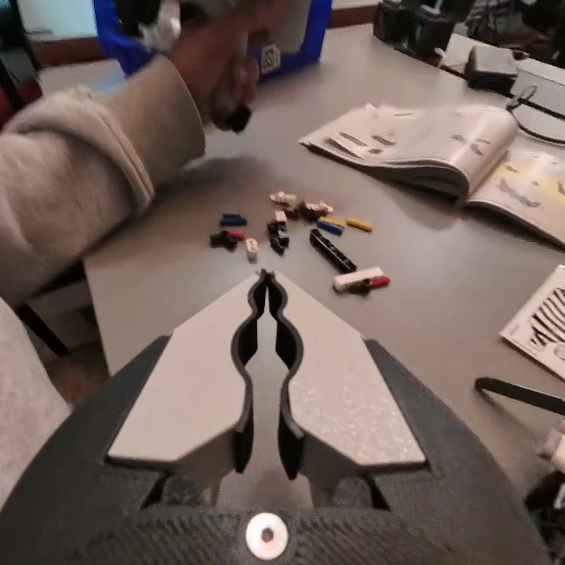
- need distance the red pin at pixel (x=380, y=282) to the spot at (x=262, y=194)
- 0.146 m.
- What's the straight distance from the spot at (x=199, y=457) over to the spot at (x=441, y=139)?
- 0.370 m.
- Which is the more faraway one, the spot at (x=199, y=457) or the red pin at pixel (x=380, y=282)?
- The red pin at pixel (x=380, y=282).
